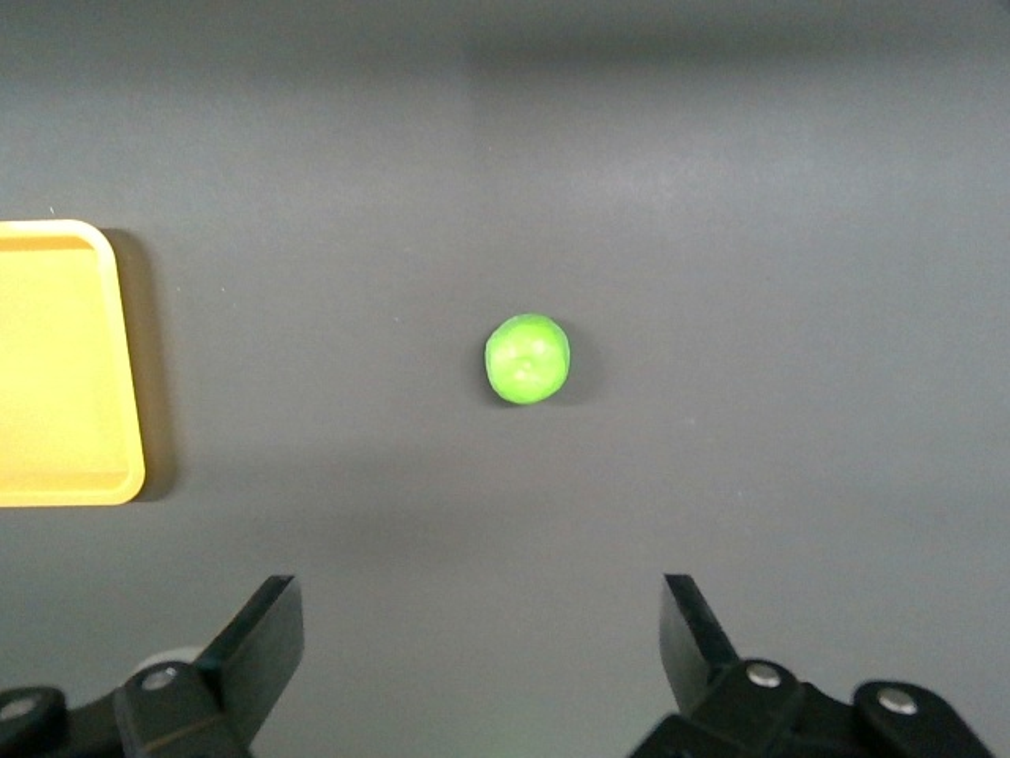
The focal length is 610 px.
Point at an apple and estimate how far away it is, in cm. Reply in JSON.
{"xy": [527, 359], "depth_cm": 49.1}
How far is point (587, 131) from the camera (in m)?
0.53
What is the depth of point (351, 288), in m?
0.56
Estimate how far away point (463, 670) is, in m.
0.63
